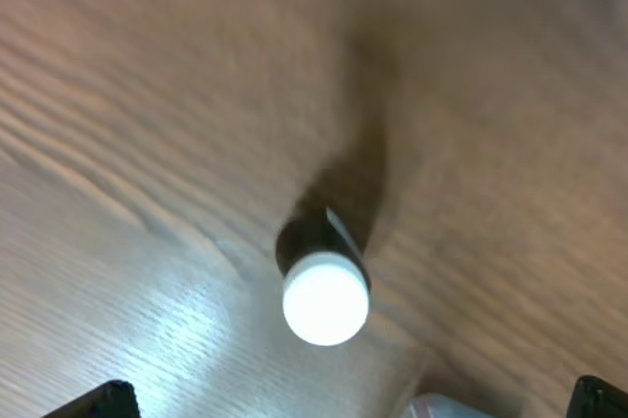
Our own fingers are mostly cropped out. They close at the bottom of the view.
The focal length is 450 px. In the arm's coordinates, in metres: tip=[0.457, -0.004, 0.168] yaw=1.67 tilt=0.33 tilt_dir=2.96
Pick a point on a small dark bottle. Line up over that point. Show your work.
Small dark bottle: at (334, 284)
Where the gripper would land: (324, 317)
Gap right in the image ≈ 0.003 m
Gap up in the image ≈ 0.011 m
Image right, in the arm's axes = (cos(yaw), sin(yaw)) = (cos(1.67), sin(1.67)) = (-0.099, 0.995)
Image up, in the arm's axes = (-sin(yaw), cos(yaw)) = (-0.995, -0.099)
Move = gap right * image right + gap up * image up = 0.003 * (-0.099, 0.995) + 0.011 * (-0.995, -0.099) = (-0.011, 0.002) m
Goal = tip + move = (0.457, -0.004) + (-0.011, 0.002) = (0.446, -0.002) m
Length of the move = sqrt((-0.011)^2 + 0.002^2) = 0.011 m
Lined up before the move (within 0.02 m)? 0.011 < 0.02, so yes
